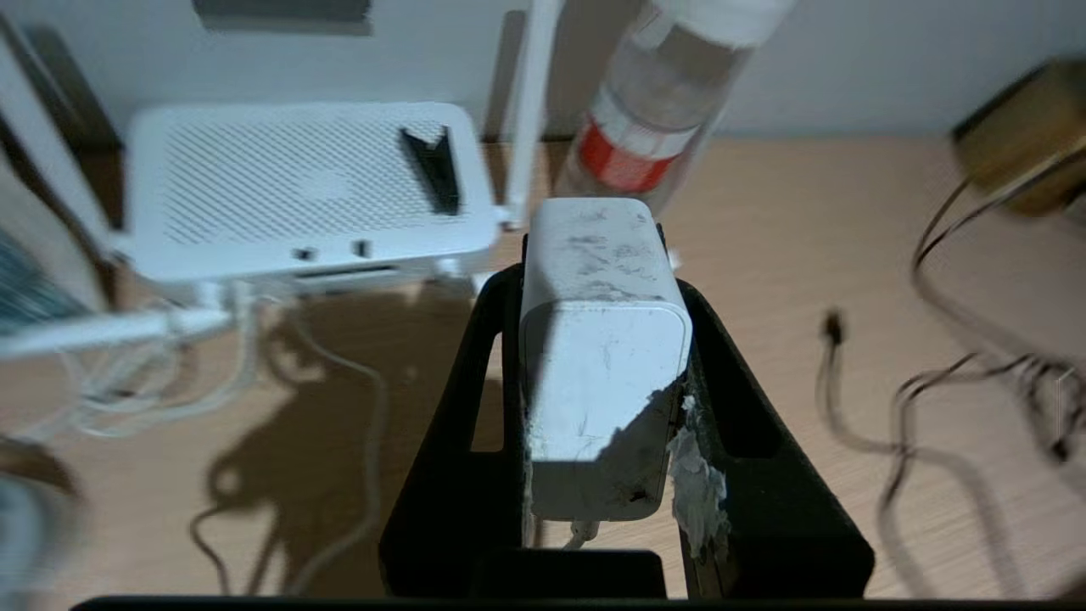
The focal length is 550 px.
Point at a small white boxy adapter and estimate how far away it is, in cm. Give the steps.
Position in the image: (603, 355)
Opposite edges: (521, 361), (688, 361)
Span in pixels = 688 - 521 = 167 px
Real span ≈ 2.9 cm
Distance = focal length * real span / span in pixels = 550 * 2.9 / 167 = 9.6 cm
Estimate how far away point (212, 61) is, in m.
0.305
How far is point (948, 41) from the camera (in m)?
0.433
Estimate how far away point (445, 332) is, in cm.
33.5
